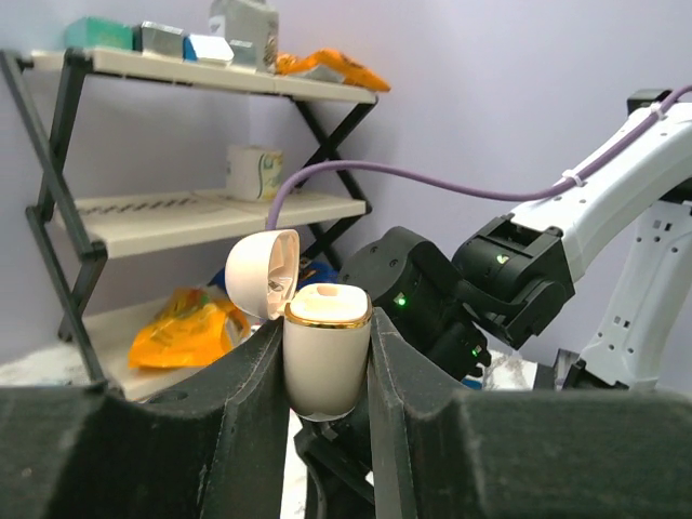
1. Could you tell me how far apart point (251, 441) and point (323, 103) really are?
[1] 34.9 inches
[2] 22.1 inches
1
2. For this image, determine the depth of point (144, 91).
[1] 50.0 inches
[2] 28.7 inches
2
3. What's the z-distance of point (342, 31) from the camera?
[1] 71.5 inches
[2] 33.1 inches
2
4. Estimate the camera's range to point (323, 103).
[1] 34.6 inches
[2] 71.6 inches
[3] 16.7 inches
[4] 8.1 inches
1
